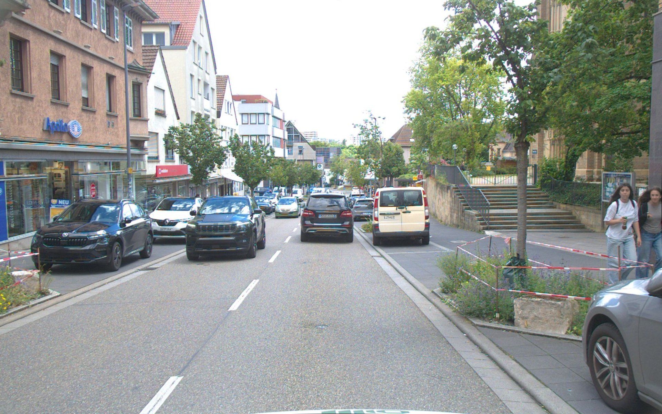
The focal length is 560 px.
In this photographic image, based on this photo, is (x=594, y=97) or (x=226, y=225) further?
(x=594, y=97)

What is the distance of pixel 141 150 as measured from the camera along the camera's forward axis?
2748cm

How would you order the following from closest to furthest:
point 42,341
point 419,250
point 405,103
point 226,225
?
point 42,341 < point 226,225 < point 419,250 < point 405,103

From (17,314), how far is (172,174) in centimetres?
2846

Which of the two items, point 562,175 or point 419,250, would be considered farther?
point 562,175

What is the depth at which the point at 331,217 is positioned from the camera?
19.2 meters

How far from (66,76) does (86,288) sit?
12320mm

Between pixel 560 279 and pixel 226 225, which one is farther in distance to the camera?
pixel 226 225

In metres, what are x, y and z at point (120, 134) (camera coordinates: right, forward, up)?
(-9.77, 25.22, 2.98)

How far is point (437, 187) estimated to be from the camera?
121 ft

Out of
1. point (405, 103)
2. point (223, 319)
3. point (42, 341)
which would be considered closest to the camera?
point (42, 341)

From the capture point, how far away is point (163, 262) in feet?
48.0

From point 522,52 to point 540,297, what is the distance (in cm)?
347

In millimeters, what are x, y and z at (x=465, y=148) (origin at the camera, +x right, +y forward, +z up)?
(11646, 50022, 4688)

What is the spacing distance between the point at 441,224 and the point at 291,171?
4279 cm

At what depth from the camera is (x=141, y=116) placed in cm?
2728

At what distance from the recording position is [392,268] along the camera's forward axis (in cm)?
1279

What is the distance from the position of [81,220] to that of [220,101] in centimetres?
4321

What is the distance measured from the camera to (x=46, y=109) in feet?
60.2

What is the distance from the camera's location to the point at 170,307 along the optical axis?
8.20 meters

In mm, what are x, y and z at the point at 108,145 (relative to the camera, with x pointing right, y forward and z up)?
(-9615, 23489, 2325)

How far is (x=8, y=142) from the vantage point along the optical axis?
16062 millimetres

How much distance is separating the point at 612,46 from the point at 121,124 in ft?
74.0
